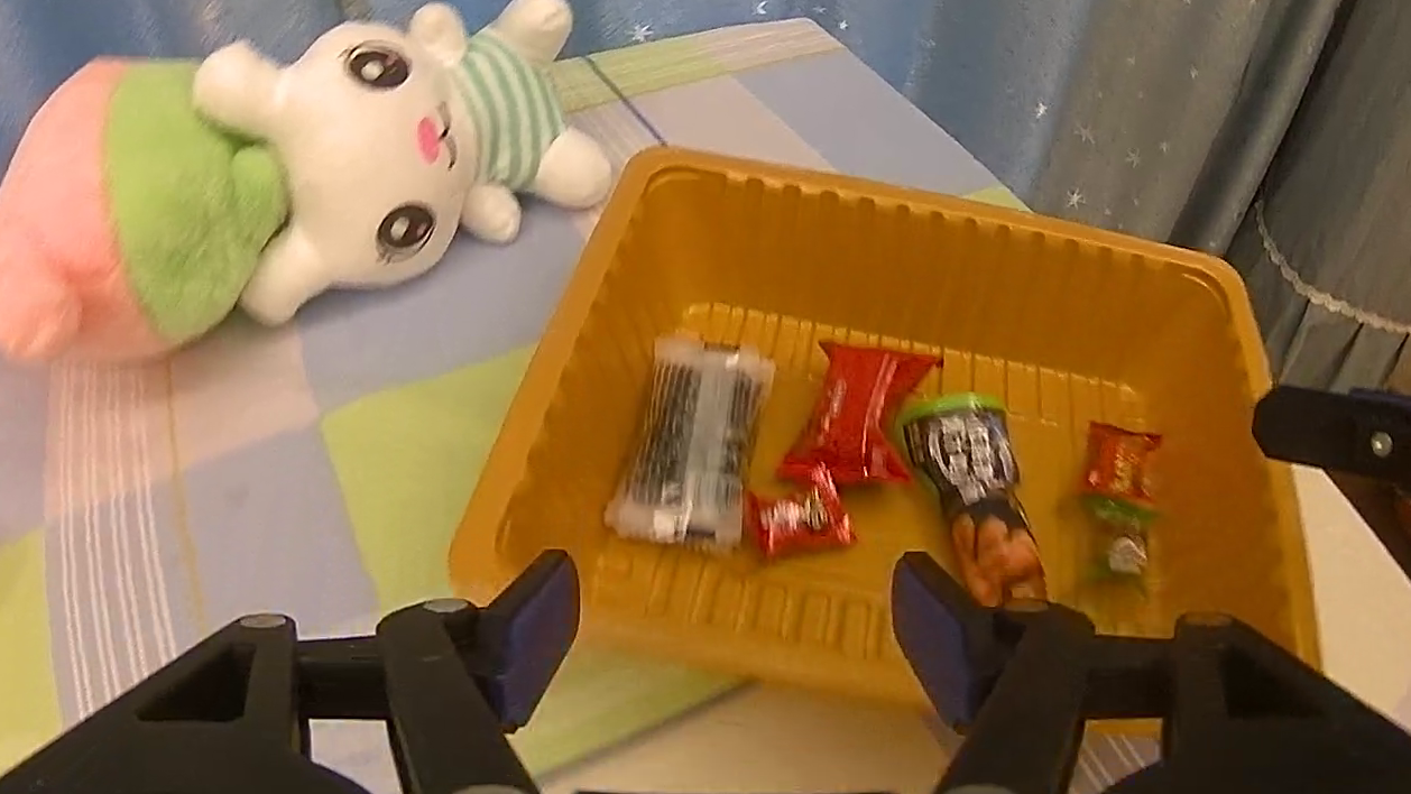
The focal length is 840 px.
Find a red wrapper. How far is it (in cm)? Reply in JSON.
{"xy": [858, 413], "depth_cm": 30.9}
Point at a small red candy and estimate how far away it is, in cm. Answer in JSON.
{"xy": [796, 523], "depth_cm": 29.0}
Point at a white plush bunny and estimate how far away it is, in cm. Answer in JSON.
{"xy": [409, 172], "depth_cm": 33.8}
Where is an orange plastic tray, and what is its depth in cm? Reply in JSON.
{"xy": [1253, 372], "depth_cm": 28.8}
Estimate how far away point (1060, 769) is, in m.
0.065
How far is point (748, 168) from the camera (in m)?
0.346
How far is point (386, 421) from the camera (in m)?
0.329
